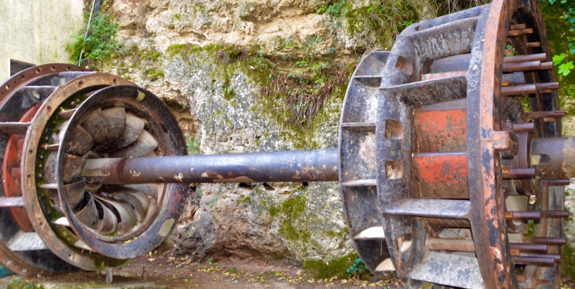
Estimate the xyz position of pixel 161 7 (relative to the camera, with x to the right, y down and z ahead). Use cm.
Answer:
(-185, -203, 702)

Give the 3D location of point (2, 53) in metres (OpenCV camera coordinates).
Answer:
(-3.77, -1.21, 6.47)

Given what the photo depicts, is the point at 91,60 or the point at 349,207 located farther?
the point at 91,60

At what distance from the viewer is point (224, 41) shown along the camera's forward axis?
21.2 feet

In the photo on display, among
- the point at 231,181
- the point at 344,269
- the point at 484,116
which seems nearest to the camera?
the point at 484,116

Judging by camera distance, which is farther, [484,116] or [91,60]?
[91,60]

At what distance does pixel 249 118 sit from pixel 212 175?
2312mm

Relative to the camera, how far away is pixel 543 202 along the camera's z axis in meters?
3.15

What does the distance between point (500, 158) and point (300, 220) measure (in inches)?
149

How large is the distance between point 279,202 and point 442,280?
361 centimetres

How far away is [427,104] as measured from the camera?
2.23m

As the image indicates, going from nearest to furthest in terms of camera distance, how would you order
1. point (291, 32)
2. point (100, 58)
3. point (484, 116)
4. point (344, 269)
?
point (484, 116) → point (344, 269) → point (291, 32) → point (100, 58)

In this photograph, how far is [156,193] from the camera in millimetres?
4819

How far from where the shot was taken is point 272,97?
5.90 m

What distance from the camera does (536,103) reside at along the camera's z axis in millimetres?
3213

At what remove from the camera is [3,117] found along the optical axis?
411cm

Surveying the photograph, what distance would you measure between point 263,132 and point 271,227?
1.19 meters

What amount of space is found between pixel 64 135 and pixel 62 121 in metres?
0.40

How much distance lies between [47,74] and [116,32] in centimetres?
322

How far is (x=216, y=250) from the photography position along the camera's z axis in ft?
20.1

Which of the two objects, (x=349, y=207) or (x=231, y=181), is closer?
(x=349, y=207)

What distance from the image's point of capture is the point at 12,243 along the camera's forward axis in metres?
4.06

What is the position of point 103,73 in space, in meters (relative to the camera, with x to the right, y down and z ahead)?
(-1.63, -0.63, 4.26)
